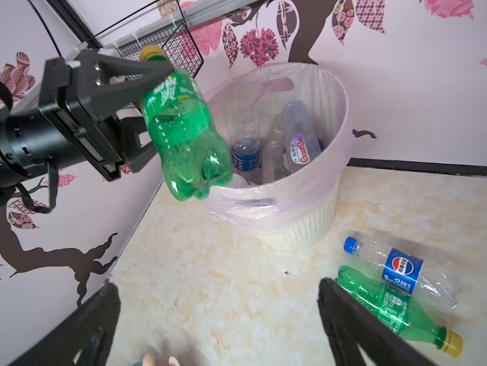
Operator: If a push sent the green plastic bottle @ (193, 149) sliding away from the cap @ (351, 242), which direction would it head from the camera's viewpoint, left or right?
Robot: Left.
Operator: If the green plastic bottle @ (193, 149) were put where the cap @ (351, 242) is and the cap @ (351, 242) where the green plastic bottle @ (193, 149) is, would the cap @ (351, 242) be moving toward the camera?
Robot: Yes.
Operator: A bar sliding in from the right side of the image would reach which one last, the green plastic bottle @ (193, 149) or the cap @ (351, 242)?
Robot: The green plastic bottle.
Operator: Suppose a haze effect is added that grows stronger toward the bottom of the picture; which of the cap @ (351, 242) or the green plastic bottle @ (193, 149) looks hazier?
Robot: The cap.
